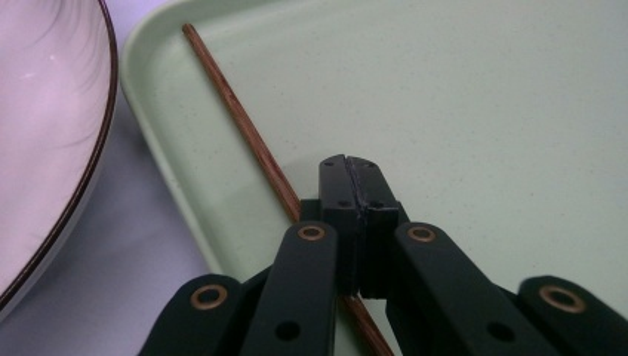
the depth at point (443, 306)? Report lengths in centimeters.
5.1
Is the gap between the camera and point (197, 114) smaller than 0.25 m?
yes
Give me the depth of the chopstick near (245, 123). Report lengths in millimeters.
116
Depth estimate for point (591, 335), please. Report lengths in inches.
1.9
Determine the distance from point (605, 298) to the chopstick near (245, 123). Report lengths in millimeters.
145
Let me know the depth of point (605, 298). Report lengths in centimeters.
11.6
